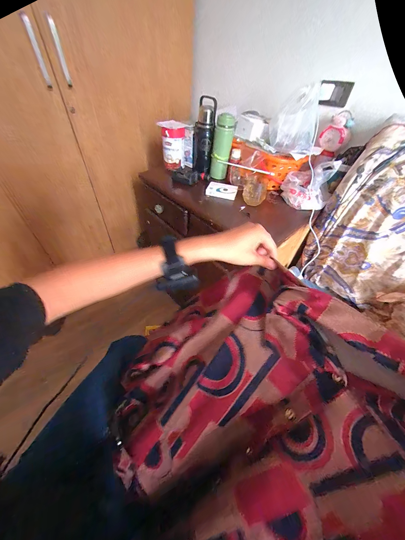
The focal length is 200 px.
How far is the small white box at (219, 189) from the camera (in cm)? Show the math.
Opposite edges: (206, 188), (236, 193)
Physical span ≈ 12.7 cm
Span in pixels = √((236 - 206)² + (193 - 188)²) = 30 px
Depth = focal length × physical span / span in pixels = 200 × 12.7 / 30 = 84.7 cm
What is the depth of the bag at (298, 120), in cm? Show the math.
Opposite edges: (306, 85), (298, 158)
Physical span ≈ 26.7 cm
Span in pixels = √((306 - 298)² + (158 - 85)²) = 73 px
Depth = focal length × physical span / span in pixels = 200 × 26.7 / 73 = 73.2 cm
